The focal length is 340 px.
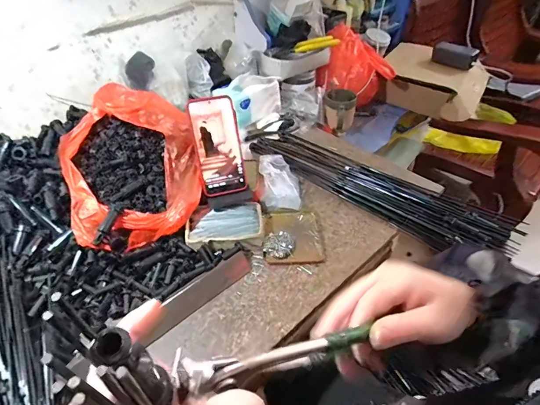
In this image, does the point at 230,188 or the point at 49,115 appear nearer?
the point at 230,188

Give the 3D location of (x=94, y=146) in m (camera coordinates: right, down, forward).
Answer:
(-0.306, -0.098, 0.601)

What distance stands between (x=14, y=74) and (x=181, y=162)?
15.59 inches

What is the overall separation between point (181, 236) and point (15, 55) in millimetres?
489

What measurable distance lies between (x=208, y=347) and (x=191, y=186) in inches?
10.32

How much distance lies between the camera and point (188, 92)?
2.746ft

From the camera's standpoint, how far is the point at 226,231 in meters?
0.590

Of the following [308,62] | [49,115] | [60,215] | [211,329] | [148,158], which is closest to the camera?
[211,329]

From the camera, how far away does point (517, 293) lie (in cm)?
25.6

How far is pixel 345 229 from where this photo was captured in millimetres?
633

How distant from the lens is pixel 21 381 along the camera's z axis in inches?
15.65

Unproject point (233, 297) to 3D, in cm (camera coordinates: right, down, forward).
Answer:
(-5.6, 14.5, 52.6)

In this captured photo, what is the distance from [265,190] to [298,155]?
18.4 cm

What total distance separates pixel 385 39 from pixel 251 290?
3.307 feet

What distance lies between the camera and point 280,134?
86.7 cm

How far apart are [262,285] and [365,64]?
73.7 cm

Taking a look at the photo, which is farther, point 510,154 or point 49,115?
point 510,154

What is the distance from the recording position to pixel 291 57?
0.895 m

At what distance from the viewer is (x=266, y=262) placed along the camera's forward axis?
22.59 inches

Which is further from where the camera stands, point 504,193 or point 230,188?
point 504,193

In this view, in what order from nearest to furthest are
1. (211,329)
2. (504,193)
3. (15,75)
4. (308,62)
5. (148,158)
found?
1. (211,329)
2. (148,158)
3. (15,75)
4. (308,62)
5. (504,193)

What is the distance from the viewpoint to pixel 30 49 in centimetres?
67.2

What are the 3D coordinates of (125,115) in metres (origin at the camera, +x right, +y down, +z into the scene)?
(-0.245, -0.148, 0.586)
